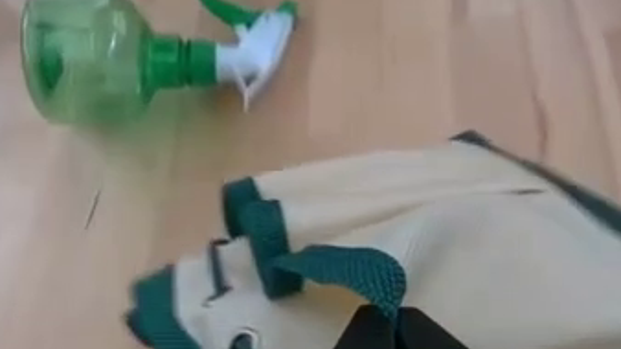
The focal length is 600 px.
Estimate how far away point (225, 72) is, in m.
0.402
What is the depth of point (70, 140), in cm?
43.5
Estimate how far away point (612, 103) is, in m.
0.345
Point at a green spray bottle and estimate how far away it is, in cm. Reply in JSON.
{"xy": [98, 61], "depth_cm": 37.8}
